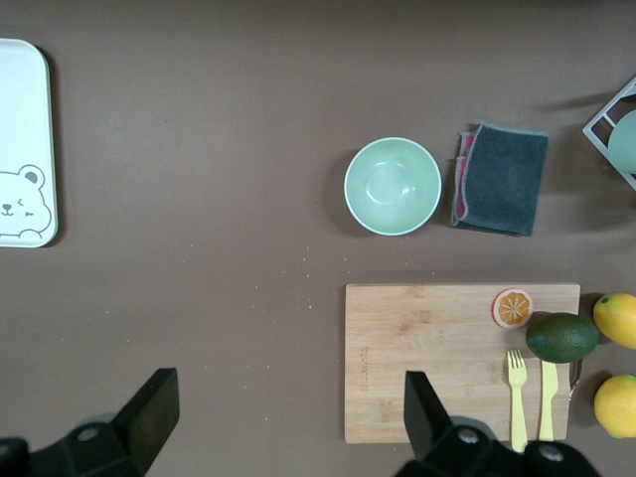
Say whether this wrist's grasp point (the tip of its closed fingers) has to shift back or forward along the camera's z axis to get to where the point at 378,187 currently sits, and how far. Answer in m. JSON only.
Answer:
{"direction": "forward", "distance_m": 0.348}

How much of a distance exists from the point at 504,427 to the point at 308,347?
1.027ft

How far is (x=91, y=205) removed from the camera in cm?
52.5

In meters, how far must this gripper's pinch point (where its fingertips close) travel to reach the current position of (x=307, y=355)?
0.407

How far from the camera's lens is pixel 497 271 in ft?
1.779

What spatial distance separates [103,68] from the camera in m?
0.501

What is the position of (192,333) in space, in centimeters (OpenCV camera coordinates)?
(-18.4, 13.4, 55.1)

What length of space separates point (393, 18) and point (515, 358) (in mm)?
493

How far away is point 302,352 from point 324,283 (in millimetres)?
107

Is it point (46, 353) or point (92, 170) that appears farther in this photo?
point (46, 353)

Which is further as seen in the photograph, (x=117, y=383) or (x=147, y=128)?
(x=117, y=383)

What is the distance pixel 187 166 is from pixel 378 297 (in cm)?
31.6

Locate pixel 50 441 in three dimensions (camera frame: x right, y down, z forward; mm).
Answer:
(-405, 303, 572)

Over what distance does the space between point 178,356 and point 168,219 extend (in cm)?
20.0

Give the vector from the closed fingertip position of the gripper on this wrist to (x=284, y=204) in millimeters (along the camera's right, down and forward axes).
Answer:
(-38, -109, 364)

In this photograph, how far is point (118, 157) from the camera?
51.7 cm

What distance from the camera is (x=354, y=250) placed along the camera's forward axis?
0.537 m

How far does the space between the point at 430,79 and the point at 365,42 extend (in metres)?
0.099

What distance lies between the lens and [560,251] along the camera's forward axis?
0.539 m

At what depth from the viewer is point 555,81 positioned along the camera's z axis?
0.509 m

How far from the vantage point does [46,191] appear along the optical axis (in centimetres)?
51.8

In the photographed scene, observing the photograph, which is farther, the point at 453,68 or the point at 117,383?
the point at 117,383

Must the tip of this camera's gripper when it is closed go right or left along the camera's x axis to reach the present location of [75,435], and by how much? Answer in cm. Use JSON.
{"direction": "left", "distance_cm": 5.6}

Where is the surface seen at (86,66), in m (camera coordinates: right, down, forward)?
(-0.307, -0.229, 0.501)

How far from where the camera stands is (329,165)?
0.521 meters
